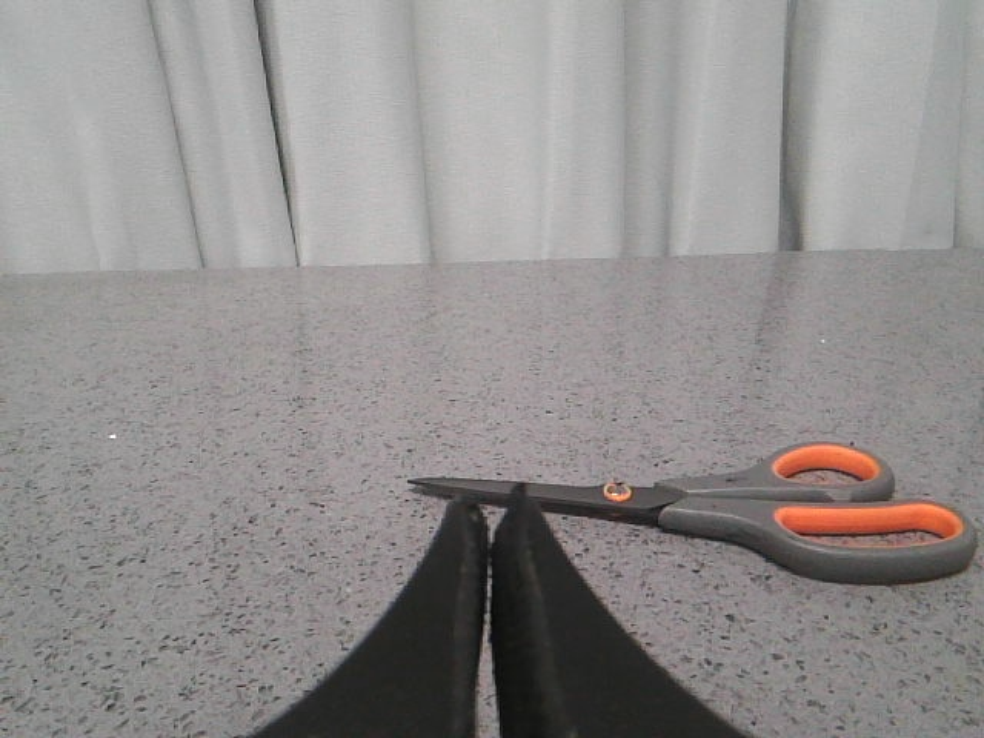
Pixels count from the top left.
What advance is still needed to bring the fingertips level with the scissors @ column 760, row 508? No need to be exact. 14 centimetres
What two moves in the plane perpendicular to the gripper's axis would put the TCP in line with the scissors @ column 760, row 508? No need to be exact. 10 centimetres to the right, then 8 centimetres down
